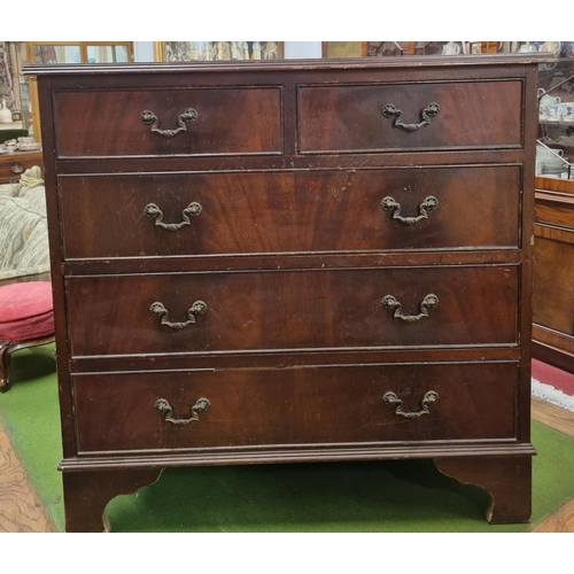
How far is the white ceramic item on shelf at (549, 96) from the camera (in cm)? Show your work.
Edges: (537, 92), (560, 101)
Actual size ≈ 9.8 cm
Size in the image = √((560 − 537)² + (101 − 92)²) = 25 px
Focal length ≈ 740 px
Depth = focal length × actual size / size in the image = 740 × 9.8 / 25 = 290.1 cm
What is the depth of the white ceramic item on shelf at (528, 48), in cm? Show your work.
Edges: (517, 50), (537, 49)
Actual size ≈ 8.5 cm
Size in the image = √((537 − 517)² + (50 − 49)²) = 20 px
Depth = focal length × actual size / size in the image = 740 × 8.5 / 20 = 314.5 cm
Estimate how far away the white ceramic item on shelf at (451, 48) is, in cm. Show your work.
Edges: (442, 48), (461, 48)
Actual size ≈ 8.3 cm
Size in the image = 461 − 442 = 19 px
Depth = focal length × actual size / size in the image = 740 × 8.3 / 19 = 323.3 cm
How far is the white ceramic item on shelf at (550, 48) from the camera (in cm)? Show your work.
Edges: (538, 48), (560, 48)
Actual size ≈ 9.0 cm
Size in the image = 560 − 538 = 22 px
Depth = focal length × actual size / size in the image = 740 × 9.0 / 22 = 302.7 cm
